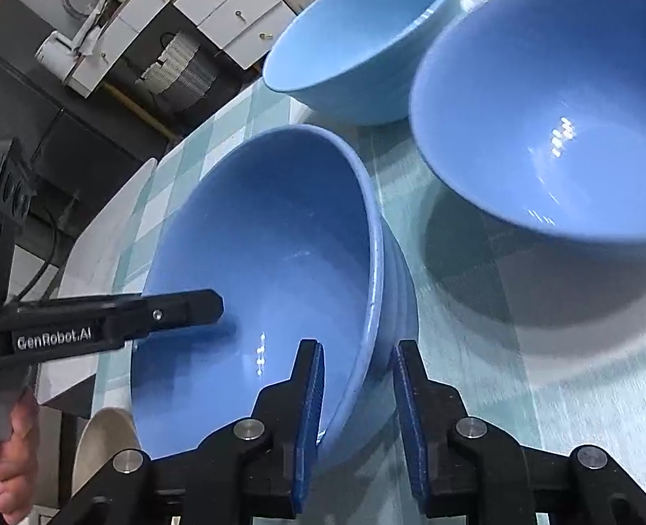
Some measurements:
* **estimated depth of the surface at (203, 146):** 53cm.
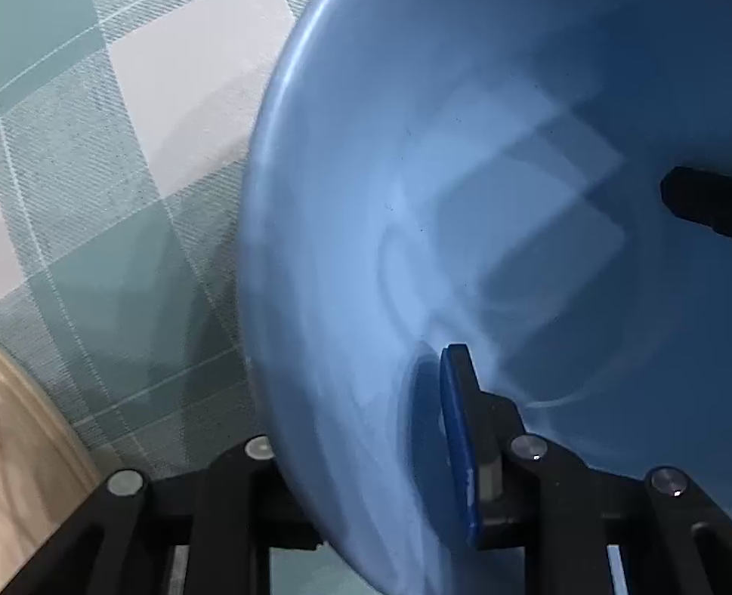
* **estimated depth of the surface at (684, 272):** 14cm.
